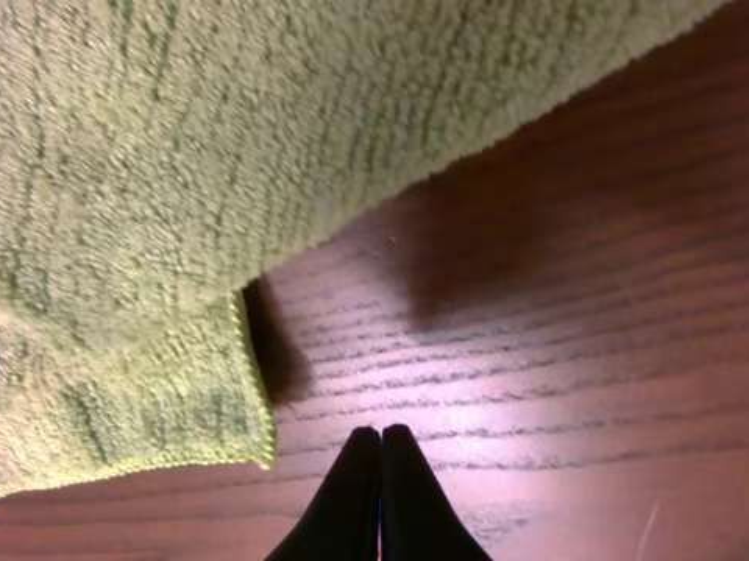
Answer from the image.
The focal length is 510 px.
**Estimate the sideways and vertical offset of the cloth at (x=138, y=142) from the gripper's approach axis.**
Left by 47 mm, then up by 54 mm

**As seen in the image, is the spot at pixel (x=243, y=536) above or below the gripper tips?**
Below

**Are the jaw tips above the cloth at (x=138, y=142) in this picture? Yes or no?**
No

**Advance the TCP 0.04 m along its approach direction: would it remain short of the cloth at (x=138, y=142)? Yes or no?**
No

